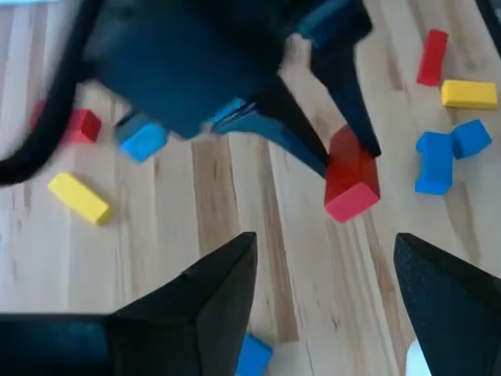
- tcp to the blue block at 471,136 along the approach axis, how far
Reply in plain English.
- In the gripper's forward direction, the gap from the tips to the blue block at 471,136 measures 0.272 meters.
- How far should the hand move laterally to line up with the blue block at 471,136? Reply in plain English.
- Lining my fingers up with the blue block at 471,136 takes a sideways move of 0.176 meters to the right.
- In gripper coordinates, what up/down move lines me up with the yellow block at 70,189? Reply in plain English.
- In gripper coordinates, the vertical correction needed to align with the yellow block at 70,189 is 0.066 meters down.
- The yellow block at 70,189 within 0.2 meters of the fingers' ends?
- No
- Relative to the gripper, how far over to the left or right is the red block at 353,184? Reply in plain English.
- Measured left/right from the fingertips, the red block at 353,184 sits 0.017 meters to the right.
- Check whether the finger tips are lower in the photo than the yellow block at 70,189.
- Yes.
